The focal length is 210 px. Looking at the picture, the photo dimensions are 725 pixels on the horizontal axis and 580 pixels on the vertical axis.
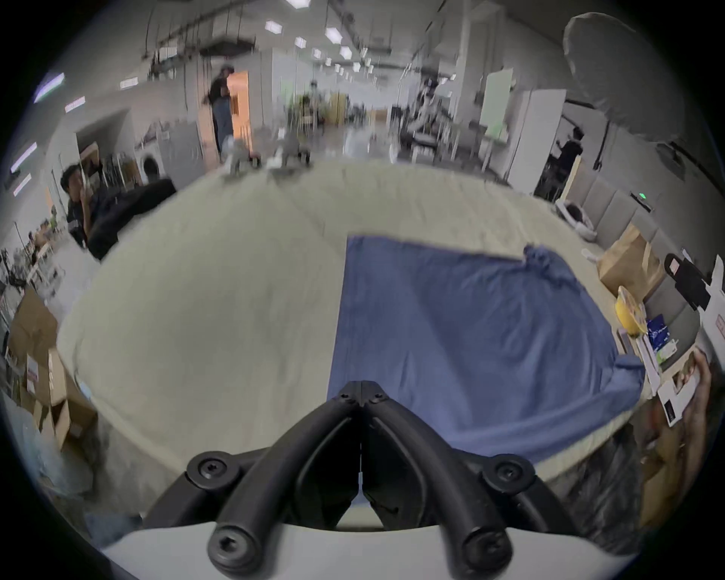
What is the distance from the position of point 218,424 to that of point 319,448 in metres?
0.199

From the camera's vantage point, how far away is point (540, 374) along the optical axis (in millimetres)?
233

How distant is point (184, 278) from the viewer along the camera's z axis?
0.304 meters

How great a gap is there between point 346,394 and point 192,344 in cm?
26.0

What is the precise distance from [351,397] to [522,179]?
11.841 feet

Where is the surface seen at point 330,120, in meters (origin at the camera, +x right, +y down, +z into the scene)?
(-0.964, -5.083, 5.045)

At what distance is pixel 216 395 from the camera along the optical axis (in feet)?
0.621

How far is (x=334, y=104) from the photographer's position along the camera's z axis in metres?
4.660

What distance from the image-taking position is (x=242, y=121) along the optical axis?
175.75 inches

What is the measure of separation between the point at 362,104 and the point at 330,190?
647.0 centimetres

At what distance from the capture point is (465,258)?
39.4cm

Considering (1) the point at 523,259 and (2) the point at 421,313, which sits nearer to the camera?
(2) the point at 421,313

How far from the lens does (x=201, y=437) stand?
153mm

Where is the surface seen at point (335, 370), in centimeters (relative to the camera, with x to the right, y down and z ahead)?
(-3.0, 9.0, 23.0)

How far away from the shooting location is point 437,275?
0.353 meters

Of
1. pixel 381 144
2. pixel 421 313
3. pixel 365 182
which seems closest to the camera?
pixel 421 313

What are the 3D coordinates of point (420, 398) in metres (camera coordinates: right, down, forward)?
(0.064, 0.119, 0.213)

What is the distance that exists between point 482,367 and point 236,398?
0.303 metres

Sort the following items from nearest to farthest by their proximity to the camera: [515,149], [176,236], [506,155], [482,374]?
1. [482,374]
2. [176,236]
3. [515,149]
4. [506,155]

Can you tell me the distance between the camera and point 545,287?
367 millimetres

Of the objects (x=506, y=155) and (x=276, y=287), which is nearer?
(x=276, y=287)

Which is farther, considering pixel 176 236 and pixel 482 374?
pixel 176 236

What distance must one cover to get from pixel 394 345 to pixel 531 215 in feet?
2.794
